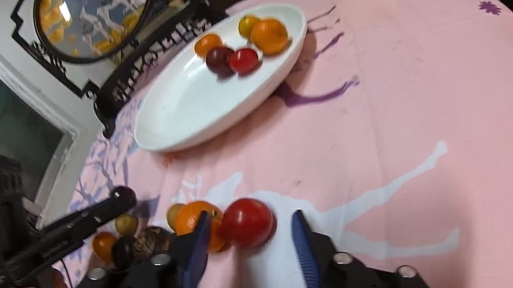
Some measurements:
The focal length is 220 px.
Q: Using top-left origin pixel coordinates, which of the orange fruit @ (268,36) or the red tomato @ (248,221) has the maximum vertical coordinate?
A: the red tomato
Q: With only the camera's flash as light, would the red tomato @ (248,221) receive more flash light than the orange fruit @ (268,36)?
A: yes
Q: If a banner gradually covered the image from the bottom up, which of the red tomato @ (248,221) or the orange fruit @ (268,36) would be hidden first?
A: the red tomato
